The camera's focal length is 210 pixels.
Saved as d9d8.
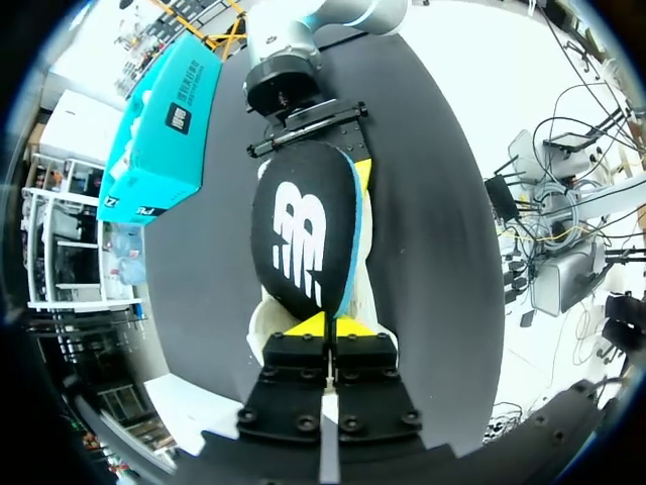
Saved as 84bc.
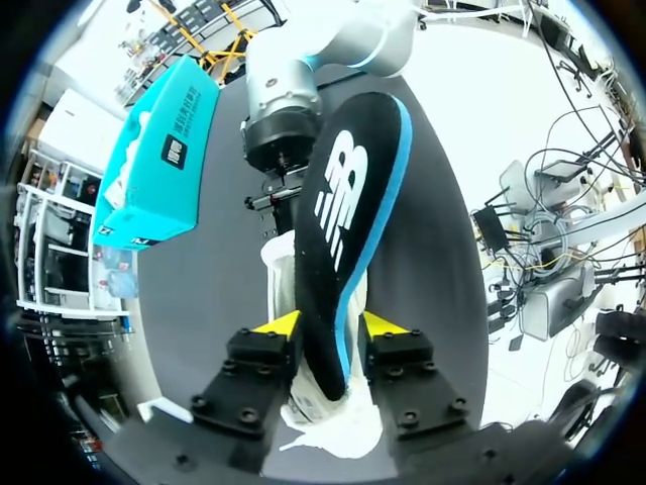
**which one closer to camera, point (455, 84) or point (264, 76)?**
point (264, 76)

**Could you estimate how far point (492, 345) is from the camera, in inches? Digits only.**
26

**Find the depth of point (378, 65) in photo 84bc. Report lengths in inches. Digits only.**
8

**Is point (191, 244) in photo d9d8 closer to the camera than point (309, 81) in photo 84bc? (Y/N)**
N.

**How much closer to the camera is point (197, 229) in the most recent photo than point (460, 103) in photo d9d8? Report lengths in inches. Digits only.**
21

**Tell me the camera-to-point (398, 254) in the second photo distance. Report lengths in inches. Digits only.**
9

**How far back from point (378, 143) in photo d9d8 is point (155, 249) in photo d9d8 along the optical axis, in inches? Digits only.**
6

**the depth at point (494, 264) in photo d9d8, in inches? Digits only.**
7

